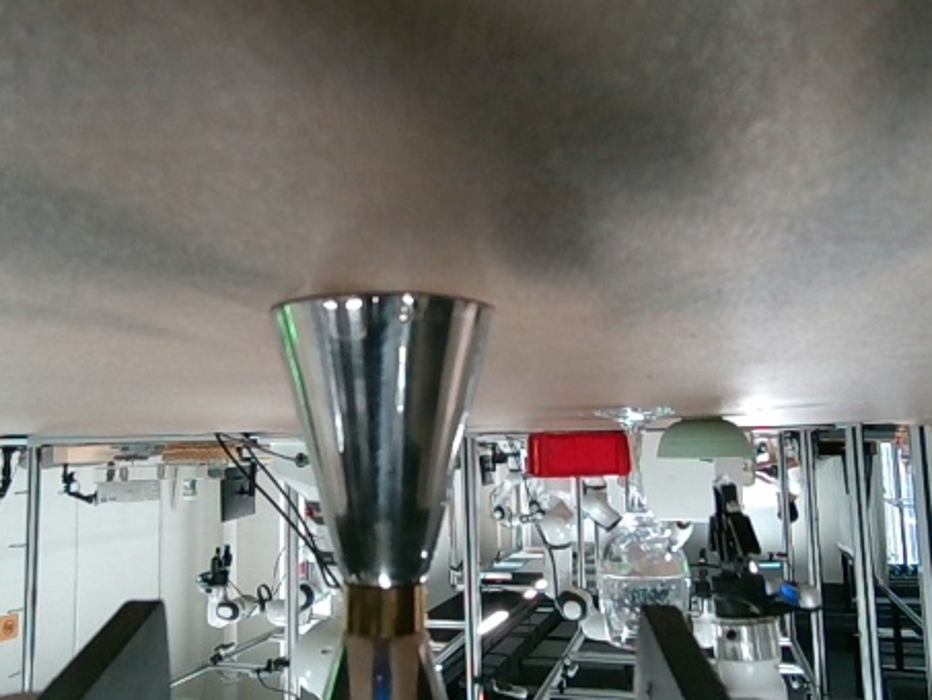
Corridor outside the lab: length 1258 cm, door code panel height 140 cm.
Input: Current distance from fingertips to the steel jigger @ (379, 443)? Reply in plain English.
Output: Something like 2.2 inches.
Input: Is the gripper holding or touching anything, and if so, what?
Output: It seems to be around a shiny metal jigger
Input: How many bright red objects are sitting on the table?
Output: There is one bright red object on the table.
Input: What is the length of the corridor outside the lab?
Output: 1258 cm
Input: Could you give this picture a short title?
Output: Upside-down view of a robotics lab tabletop
